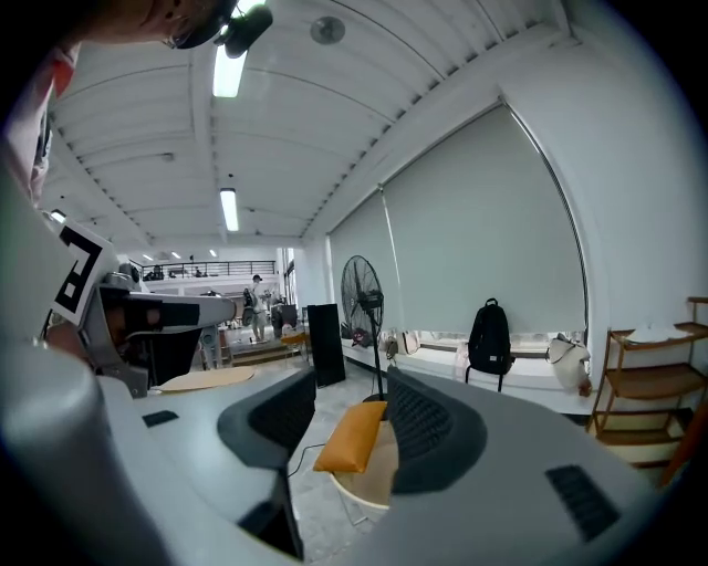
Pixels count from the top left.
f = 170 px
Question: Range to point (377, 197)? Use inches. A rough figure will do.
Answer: approximately 81 inches

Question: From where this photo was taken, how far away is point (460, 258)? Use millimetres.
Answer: approximately 1265 millimetres

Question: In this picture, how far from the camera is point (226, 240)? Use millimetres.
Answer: approximately 2831 millimetres

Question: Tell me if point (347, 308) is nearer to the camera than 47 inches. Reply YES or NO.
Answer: NO

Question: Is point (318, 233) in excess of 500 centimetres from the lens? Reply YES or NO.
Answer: NO

